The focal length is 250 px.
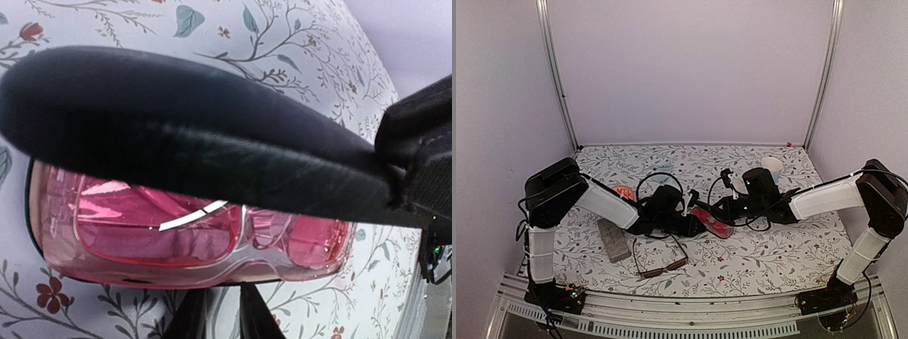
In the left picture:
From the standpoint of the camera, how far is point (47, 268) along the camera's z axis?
6.8 cm

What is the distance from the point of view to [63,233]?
6.3 centimetres

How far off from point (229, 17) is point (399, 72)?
0.46m

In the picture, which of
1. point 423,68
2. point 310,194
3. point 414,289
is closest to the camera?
point 310,194

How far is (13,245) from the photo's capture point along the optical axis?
0.204 ft

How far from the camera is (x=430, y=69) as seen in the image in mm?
372

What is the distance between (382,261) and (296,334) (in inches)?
5.39

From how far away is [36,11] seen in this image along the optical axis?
8.0 cm

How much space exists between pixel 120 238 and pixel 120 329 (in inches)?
1.56

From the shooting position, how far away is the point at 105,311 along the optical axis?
0.246 feet

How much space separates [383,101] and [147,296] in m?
0.40

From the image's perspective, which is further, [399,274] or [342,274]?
[399,274]

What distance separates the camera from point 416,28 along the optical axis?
13.94 inches

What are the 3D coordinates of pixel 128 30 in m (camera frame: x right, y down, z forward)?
(-0.049, -0.070, 0.108)

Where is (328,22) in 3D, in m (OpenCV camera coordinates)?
(0.139, -0.197, 0.280)

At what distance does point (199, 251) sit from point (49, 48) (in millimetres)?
105

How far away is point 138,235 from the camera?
73 mm

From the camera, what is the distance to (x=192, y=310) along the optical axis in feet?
0.24

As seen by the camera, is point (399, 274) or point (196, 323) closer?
point (196, 323)

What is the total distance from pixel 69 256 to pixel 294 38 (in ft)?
0.75

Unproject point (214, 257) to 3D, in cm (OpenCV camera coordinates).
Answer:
(-0.4, 2.9, 8.0)

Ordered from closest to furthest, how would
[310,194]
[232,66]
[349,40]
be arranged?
[310,194]
[232,66]
[349,40]
